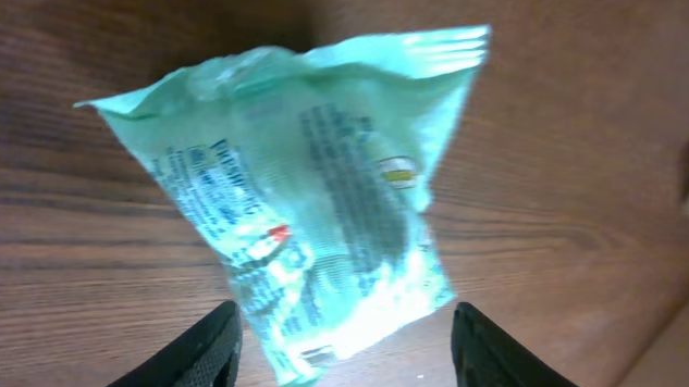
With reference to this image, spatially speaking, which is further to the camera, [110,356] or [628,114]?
[628,114]

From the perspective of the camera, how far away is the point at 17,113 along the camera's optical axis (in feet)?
0.267

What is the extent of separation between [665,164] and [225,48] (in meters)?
0.311

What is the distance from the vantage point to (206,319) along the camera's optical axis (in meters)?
0.081

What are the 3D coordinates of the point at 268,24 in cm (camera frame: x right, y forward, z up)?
(-2.1, 9.7, 4.7)

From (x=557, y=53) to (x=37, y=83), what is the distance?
18.4cm

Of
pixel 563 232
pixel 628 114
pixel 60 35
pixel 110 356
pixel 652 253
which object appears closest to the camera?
pixel 60 35

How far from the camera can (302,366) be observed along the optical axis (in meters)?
0.102

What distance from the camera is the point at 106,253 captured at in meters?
0.105

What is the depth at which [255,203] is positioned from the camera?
8.2 centimetres

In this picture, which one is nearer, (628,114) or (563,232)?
(628,114)

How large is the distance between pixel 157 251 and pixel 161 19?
0.069 meters

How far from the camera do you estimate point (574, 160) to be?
199 millimetres

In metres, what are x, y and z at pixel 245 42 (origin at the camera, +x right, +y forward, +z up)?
(-0.027, 0.096, 0.041)

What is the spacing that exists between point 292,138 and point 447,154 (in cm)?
8.9

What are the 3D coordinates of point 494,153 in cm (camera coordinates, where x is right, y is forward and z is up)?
(7.0, 16.5, 1.9)

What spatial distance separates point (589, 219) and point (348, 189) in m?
0.228

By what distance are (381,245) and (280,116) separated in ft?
0.131

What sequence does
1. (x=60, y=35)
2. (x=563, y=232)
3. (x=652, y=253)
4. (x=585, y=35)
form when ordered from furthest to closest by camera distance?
(x=652, y=253)
(x=563, y=232)
(x=585, y=35)
(x=60, y=35)

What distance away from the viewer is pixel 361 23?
0.356 ft

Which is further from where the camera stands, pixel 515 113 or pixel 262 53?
pixel 515 113

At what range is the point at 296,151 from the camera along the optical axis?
82mm

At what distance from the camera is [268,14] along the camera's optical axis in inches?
3.77
